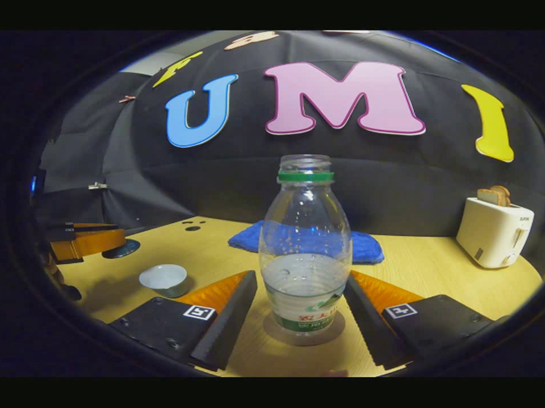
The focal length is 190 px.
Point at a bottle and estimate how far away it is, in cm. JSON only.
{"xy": [305, 237], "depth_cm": 11.5}
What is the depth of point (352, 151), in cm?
47.4
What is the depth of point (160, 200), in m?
0.674
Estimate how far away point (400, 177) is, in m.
0.462
